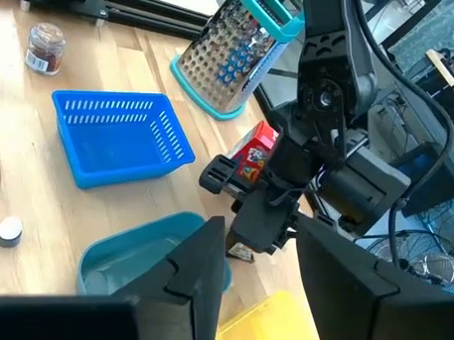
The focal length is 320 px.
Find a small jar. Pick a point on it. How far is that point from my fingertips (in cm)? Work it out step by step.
Where the fingertips would meet: pixel (264, 231), depth ≈ 10.9 cm
Small jar: pixel (47, 40), depth ≈ 39.3 cm
Forward = object depth − fingertip depth = 39.3 − 10.9 = 28.4 cm
Right of the fingertips ≈ -23.9 cm
Down from the fingertips ≈ -18.6 cm
Straight-line distance = √(forward² + right² + down²) = √(28.4² + (-23.9)² + (-18.6)²) = 41.5 cm
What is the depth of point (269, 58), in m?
0.522
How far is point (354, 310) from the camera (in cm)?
6.7
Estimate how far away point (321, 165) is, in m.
0.325
